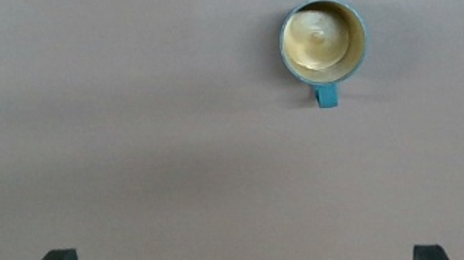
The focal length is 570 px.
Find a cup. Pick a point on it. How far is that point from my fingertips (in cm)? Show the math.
Where the fingertips would meet: at (247, 257), depth ≈ 16.4 cm
Cup: at (325, 31), depth ≈ 61.4 cm
Ahead = object depth - fingertip depth = 61.4 - 16.4 = 45.0 cm
Right of the fingertips ≈ 5.5 cm
Down from the fingertips ≈ -8.2 cm
Distance = √(ahead² + right² + down²) = √(45.0² + 5.5² + (-8.2)²) = 46.1 cm
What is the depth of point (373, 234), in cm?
63.1
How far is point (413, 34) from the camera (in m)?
0.617
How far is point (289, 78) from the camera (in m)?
0.619
